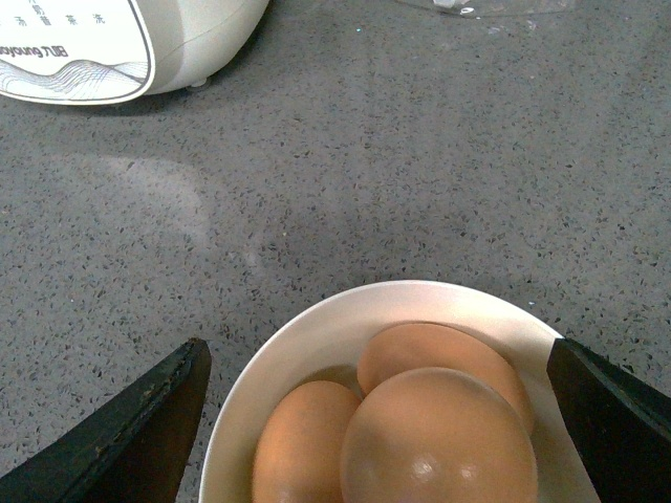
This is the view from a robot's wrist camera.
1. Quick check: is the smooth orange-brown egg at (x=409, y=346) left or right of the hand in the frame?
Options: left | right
right
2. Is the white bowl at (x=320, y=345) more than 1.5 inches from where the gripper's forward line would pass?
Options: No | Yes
No
